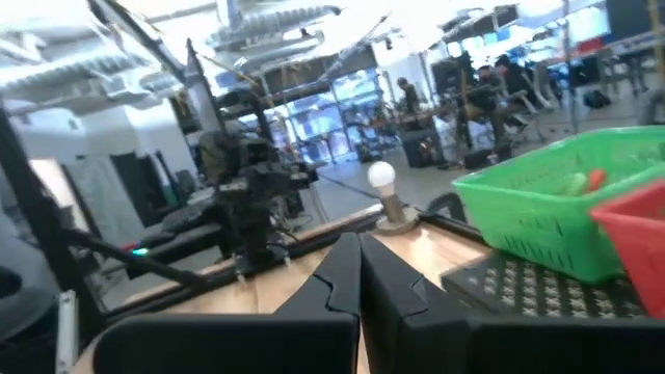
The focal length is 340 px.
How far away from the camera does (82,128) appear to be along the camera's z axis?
4933mm

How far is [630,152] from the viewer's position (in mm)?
267

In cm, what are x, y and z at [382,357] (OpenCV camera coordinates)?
(1.2, 3.8, 7.4)

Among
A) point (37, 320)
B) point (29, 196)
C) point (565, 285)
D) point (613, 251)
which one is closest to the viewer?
point (613, 251)

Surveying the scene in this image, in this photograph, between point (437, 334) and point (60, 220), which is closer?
point (437, 334)

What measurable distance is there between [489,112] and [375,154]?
192.8cm

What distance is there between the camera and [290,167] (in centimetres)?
64.6

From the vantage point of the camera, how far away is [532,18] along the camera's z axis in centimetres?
463.7

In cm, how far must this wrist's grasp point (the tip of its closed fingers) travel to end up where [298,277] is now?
57.5

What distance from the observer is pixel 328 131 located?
583.6 centimetres

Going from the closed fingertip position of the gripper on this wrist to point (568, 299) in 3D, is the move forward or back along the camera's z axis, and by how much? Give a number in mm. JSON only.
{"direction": "forward", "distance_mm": 75}

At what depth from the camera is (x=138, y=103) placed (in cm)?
512.3

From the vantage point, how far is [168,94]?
5.208 m

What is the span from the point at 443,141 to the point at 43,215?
4.917m

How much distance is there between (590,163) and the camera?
292mm

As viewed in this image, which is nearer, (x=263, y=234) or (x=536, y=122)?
(x=263, y=234)

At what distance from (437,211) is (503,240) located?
1.631ft

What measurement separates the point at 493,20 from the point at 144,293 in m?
5.679

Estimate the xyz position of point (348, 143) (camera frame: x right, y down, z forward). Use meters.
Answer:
(0.330, -0.785, 5.858)

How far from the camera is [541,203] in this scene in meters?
0.189

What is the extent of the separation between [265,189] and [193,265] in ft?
2.034

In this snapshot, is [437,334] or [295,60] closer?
[437,334]

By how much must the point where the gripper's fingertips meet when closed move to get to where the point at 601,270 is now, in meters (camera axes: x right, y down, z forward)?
(0.136, 0.025, 0.070)

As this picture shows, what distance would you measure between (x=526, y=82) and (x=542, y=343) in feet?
17.907

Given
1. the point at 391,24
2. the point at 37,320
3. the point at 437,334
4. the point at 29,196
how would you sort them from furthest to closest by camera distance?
1. the point at 391,24
2. the point at 37,320
3. the point at 29,196
4. the point at 437,334

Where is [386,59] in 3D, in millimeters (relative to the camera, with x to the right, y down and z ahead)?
(958, -2196, 5699)

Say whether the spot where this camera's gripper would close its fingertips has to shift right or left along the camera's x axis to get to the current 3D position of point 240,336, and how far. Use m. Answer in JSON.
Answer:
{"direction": "left", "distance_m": 0.020}
